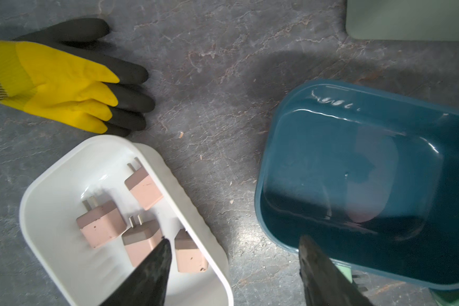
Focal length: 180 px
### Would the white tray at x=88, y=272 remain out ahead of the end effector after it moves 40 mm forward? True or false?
true

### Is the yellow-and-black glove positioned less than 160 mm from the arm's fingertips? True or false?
false

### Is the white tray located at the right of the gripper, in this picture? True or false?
false

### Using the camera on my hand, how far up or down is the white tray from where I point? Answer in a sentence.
Offset is 137 mm down.

